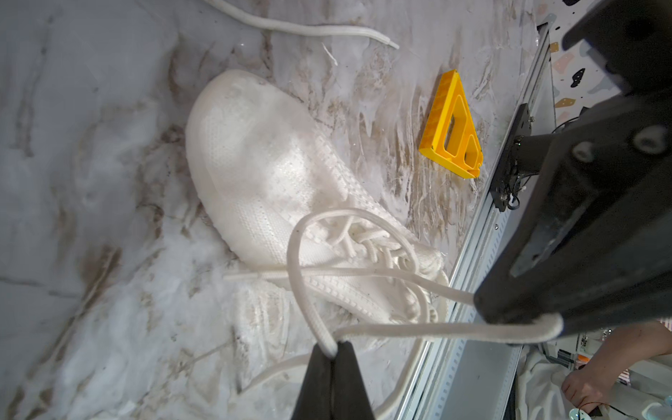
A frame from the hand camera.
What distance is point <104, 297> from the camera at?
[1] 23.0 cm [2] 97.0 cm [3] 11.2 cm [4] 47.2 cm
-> 3
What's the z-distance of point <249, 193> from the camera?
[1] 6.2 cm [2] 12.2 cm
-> 2
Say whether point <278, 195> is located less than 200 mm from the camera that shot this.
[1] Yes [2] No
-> 1
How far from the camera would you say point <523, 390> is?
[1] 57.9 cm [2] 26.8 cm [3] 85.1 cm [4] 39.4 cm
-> 3
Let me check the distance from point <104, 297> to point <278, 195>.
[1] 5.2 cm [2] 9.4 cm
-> 2
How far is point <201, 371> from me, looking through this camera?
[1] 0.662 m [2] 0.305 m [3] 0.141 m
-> 3
